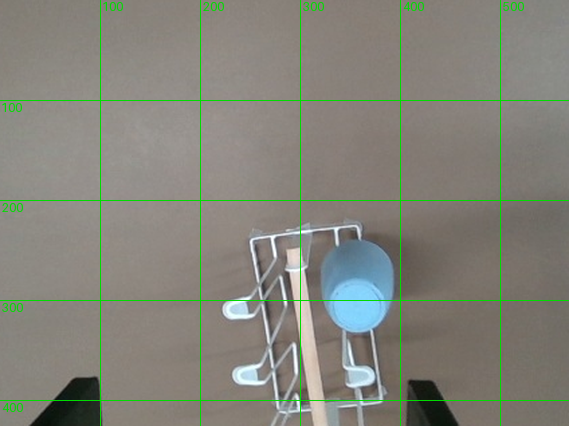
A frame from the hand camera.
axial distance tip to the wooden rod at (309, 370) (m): 0.30
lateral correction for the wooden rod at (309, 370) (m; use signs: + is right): +0.03
